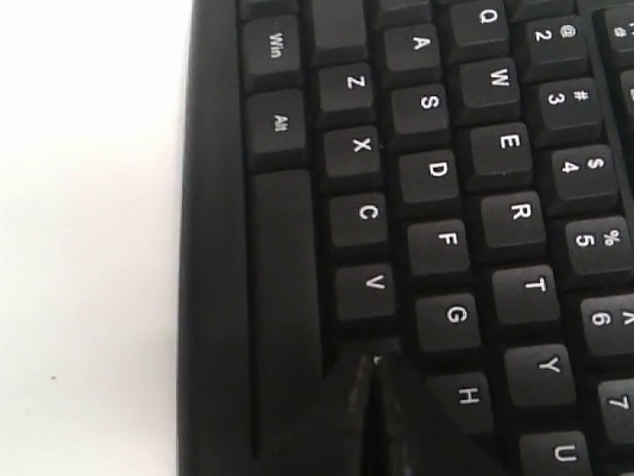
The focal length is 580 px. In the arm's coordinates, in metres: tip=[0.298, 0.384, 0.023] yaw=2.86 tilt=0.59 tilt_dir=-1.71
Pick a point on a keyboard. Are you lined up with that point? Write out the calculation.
Keyboard: at (489, 189)
Going straight down, the gripper lands at: (377, 423)
Offset right in the image ≈ 0.028 m
Offset up in the image ≈ 0.058 m
Image right, in the arm's axes = (cos(yaw), sin(yaw)) = (cos(2.86), sin(2.86)) = (-0.961, 0.278)
Image up, in the arm's axes = (-sin(yaw), cos(yaw)) = (-0.278, -0.961)
Move = offset right × image right + offset up × image up = 0.028 × (-0.961, 0.278) + 0.058 × (-0.278, -0.961) = (-0.043, -0.048) m
New position = tip + move = (0.298, 0.384) + (-0.043, -0.048) = (0.255, 0.336) m
Length of the move = √((-0.043)² + (-0.048)²) = 0.064 m
Lined up (within 0.02 m)? 0.064 ≥ 0.02, so no
